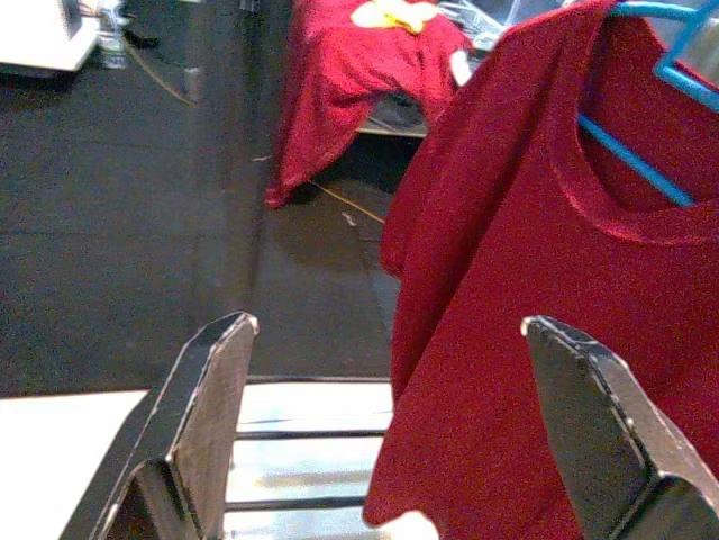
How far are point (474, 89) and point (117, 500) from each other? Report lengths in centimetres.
~36.7 centimetres
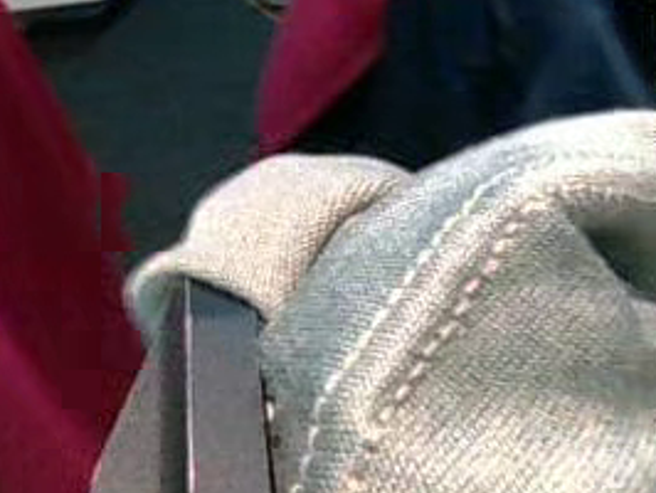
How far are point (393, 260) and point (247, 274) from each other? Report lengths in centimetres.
~1.5 centimetres
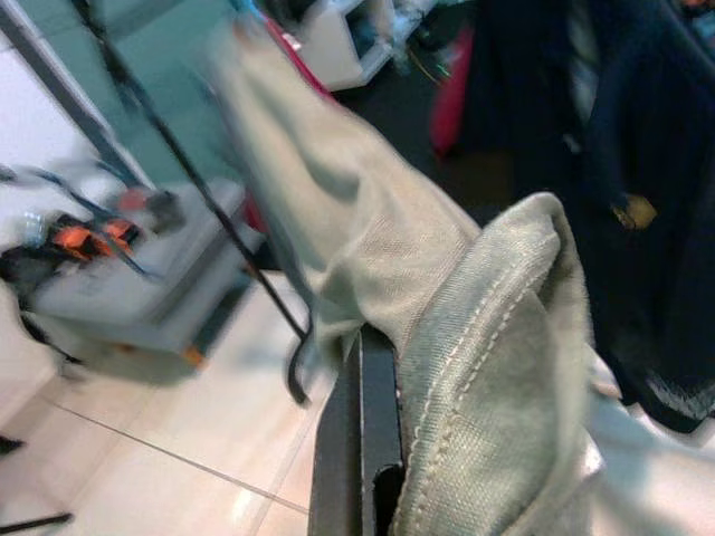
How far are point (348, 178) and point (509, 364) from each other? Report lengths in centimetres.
~8.2 centimetres
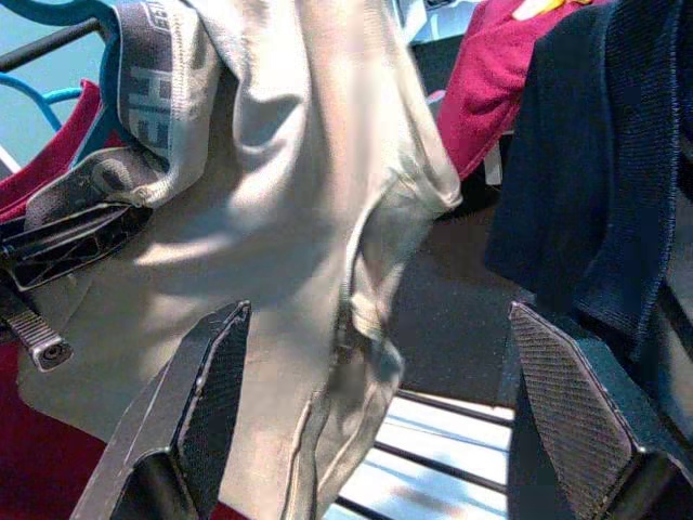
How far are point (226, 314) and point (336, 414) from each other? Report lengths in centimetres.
~22.5 centimetres
